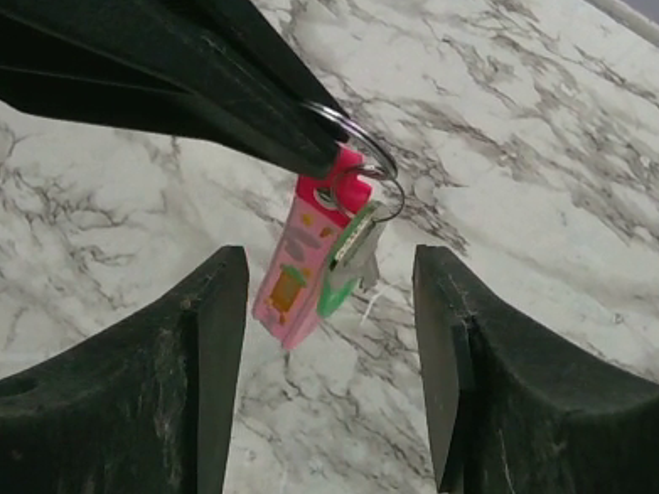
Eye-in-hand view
- end effector lateral offset to the pink-red tag: 14 millimeters left
- fingers to the pink-red tag forward along the gripper's pointing direction: 15 millimeters
